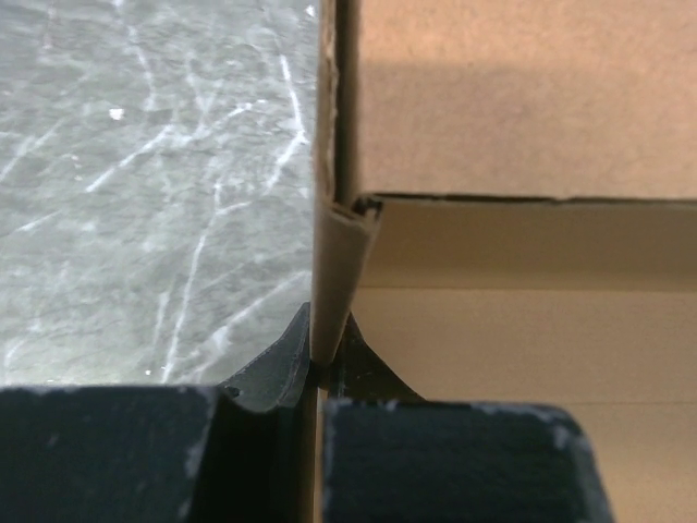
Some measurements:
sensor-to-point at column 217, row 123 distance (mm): 344
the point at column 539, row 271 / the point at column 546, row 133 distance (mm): 161
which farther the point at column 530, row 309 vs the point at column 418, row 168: point at column 530, row 309
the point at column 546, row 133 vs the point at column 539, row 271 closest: point at column 546, row 133
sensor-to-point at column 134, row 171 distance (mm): 297
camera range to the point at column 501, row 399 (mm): 216
